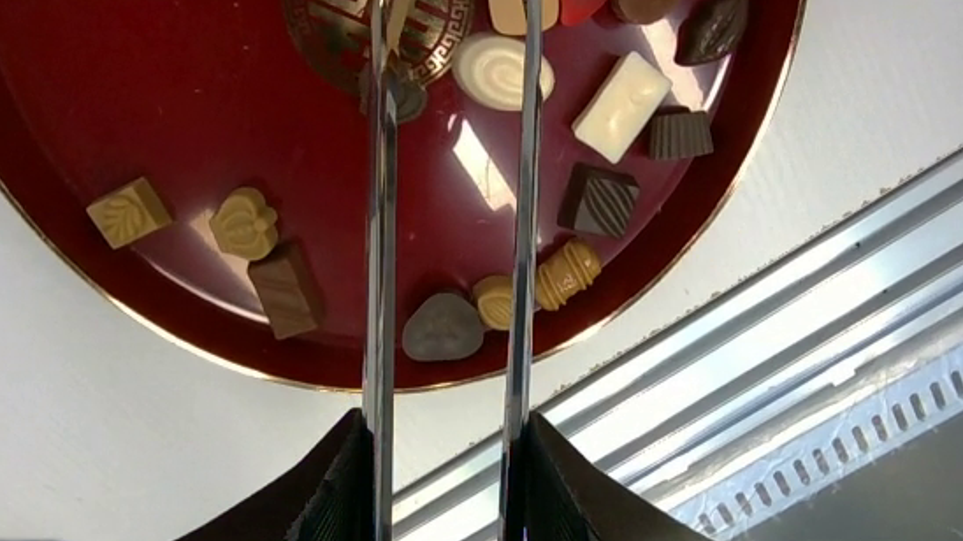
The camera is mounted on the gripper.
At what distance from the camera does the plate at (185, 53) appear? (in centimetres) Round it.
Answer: 25 centimetres, roughly.
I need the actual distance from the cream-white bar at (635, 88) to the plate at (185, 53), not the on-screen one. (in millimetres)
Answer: Roughly 166 millimetres.
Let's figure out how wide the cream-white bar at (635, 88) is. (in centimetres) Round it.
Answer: The cream-white bar at (635, 88): about 2 centimetres.
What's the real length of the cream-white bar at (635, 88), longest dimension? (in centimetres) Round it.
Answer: Approximately 4 centimetres.
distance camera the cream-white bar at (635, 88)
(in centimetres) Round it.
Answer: Depth: 25 centimetres.
